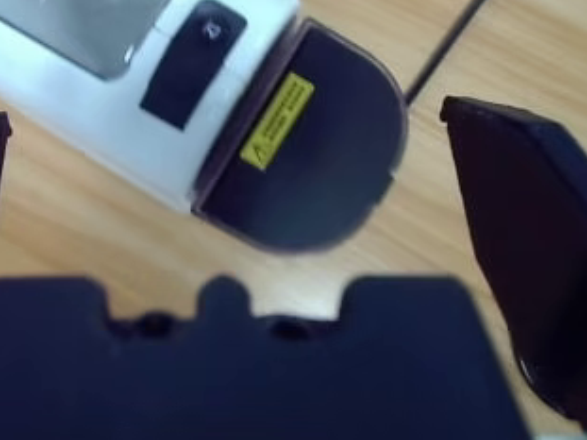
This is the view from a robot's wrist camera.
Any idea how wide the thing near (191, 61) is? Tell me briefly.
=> About 21 mm across.
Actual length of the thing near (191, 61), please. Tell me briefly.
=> Probably 48 mm.
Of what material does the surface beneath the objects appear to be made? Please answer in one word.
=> Wood
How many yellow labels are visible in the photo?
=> One label
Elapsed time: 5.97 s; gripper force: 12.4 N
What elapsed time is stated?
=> The stated elapsed time is 5.97 s.
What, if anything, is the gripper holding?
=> The gripper does not appear to be holding anything.
